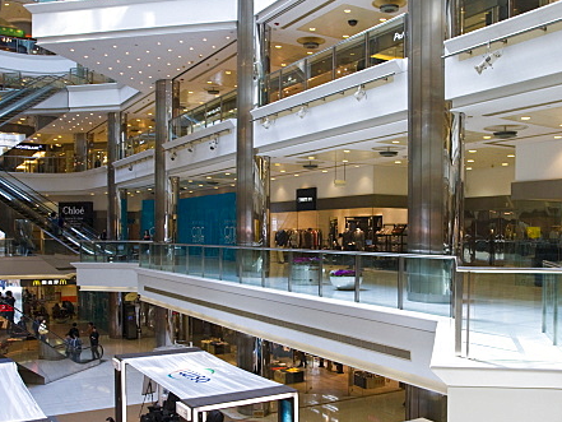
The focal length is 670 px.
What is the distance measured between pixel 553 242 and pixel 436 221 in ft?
14.2

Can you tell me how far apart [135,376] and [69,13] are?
1110cm

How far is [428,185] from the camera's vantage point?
39.4ft

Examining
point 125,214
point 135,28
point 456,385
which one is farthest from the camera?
point 125,214

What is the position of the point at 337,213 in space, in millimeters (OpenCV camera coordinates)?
(2039, 118, 23724)

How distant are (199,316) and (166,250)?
139 inches

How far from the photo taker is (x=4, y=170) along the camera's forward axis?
116 ft

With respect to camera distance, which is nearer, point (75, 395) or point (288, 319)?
point (288, 319)

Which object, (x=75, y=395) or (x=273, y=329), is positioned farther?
(x=75, y=395)

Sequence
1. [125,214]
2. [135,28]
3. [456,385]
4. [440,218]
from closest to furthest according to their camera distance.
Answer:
[456,385] < [440,218] < [135,28] < [125,214]

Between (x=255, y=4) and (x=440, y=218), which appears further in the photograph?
(x=255, y=4)

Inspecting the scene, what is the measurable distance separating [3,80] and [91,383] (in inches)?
729

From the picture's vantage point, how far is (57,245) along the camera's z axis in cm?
2636

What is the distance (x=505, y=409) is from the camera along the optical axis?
6.08 m

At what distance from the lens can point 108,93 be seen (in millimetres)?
31538

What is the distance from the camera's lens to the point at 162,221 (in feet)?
83.0

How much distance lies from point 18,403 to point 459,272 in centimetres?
799

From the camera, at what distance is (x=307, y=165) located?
22.0m

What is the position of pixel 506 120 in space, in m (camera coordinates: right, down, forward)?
(4.46, -1.77, 12.99)

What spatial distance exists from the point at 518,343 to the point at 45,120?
32987 mm

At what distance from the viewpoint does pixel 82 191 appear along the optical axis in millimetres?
36176

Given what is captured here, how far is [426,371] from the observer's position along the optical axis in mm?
9028

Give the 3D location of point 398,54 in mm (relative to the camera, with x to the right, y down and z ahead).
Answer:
(2281, -2993, 12916)
